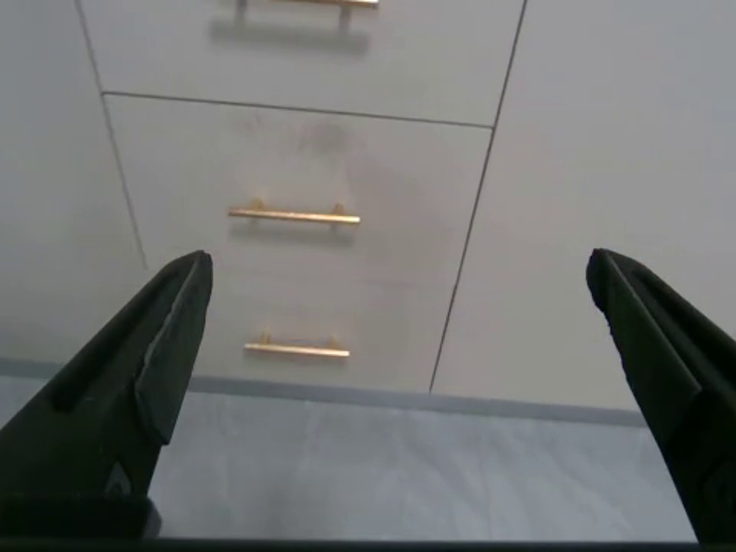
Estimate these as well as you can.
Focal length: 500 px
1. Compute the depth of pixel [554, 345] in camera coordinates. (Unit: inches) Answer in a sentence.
In this image, the depth of pixel [554, 345] is roughly 30.0 inches.
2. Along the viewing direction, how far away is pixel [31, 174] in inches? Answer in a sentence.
The camera is separated from pixel [31, 174] by 22.4 inches.
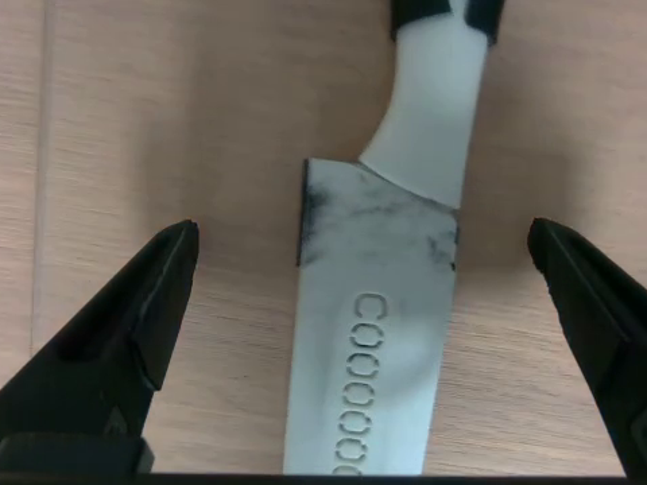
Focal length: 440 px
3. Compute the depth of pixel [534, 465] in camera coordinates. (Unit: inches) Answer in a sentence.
In this image, the depth of pixel [534, 465] is roughly 5.9 inches.
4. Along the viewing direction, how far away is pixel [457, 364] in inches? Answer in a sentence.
The camera is separated from pixel [457, 364] by 5.8 inches.
